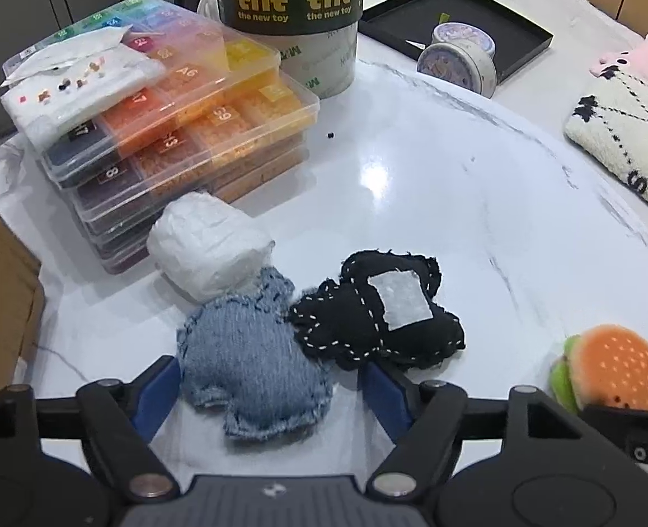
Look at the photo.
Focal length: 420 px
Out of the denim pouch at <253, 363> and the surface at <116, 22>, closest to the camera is the denim pouch at <253, 363>.
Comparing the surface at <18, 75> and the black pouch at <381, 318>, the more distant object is the surface at <18, 75>.
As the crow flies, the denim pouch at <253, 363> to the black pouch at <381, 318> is 5 cm.
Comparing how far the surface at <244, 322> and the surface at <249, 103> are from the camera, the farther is the surface at <249, 103>.
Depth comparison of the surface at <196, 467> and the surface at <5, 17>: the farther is the surface at <5, 17>.
